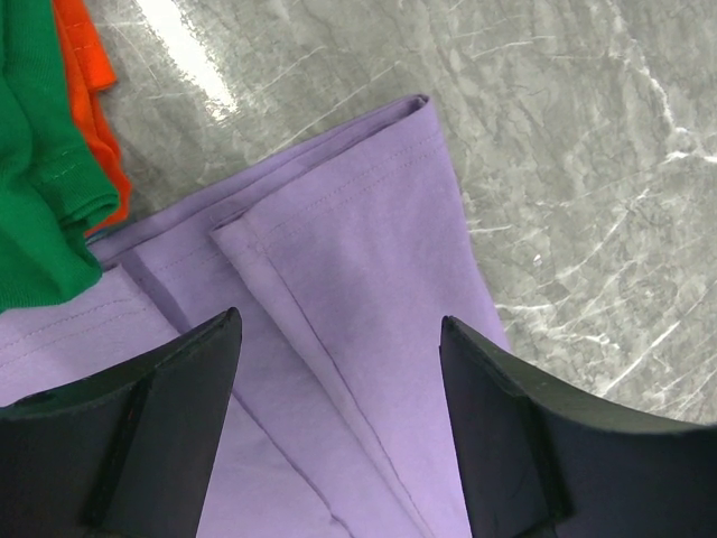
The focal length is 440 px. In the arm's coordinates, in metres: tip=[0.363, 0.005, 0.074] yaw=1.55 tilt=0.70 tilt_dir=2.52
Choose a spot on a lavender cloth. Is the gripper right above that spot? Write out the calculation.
Lavender cloth: at (334, 241)
Going straight down, the gripper lands at: (289, 272)
Offset right in the picture ≈ 0.022 m
Offset up in the picture ≈ 0.013 m
Picture right, in the arm's axes = (cos(yaw), sin(yaw)) = (cos(1.55), sin(1.55)) = (0.021, 1.000)
Picture up, in the arm's axes = (-sin(yaw), cos(yaw)) = (-1.000, 0.021)
Move = offset right * picture right + offset up * picture up = 0.022 * (0.021, 1.000) + 0.013 * (-1.000, 0.021) = (-0.013, 0.022) m
Target = tip + move = (0.363, 0.005) + (-0.013, 0.022) = (0.350, 0.027) m
Distance to move = sqrt((-0.013)^2 + 0.022^2) = 0.026 m
Lined up (within 0.02 m)? 0.026 >= 0.02, so no
